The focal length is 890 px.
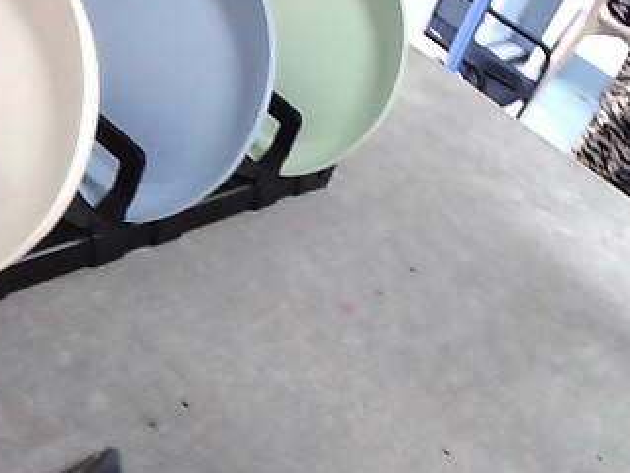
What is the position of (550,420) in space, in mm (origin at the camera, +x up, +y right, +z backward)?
(-131, 166, -611)

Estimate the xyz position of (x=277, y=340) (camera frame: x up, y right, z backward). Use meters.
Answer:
(-0.068, -0.024, -0.586)

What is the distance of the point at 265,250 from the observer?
0.66 metres

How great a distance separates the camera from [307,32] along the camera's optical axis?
0.71 metres

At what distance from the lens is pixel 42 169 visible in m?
0.48

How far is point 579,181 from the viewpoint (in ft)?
3.09

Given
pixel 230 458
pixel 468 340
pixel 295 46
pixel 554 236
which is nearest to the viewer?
pixel 230 458

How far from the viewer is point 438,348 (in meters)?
0.64

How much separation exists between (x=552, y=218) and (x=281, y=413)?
424 mm

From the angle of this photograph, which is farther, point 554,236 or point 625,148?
point 625,148

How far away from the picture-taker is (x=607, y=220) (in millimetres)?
894

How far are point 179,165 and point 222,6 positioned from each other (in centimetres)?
10.5

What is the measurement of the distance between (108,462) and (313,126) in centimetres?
58.4

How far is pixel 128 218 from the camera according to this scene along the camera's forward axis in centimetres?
58.7

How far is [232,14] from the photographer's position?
1.920ft

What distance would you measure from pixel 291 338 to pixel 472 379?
0.13m

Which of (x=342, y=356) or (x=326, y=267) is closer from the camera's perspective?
(x=342, y=356)

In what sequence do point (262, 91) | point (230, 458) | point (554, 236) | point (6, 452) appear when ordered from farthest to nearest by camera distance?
1. point (554, 236)
2. point (262, 91)
3. point (230, 458)
4. point (6, 452)

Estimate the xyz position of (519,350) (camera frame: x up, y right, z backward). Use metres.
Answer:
(-0.087, 0.155, -0.665)

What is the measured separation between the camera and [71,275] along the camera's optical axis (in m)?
0.57

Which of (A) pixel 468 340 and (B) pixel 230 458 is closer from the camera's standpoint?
(B) pixel 230 458

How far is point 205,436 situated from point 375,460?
103 millimetres

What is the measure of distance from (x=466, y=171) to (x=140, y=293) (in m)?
0.40
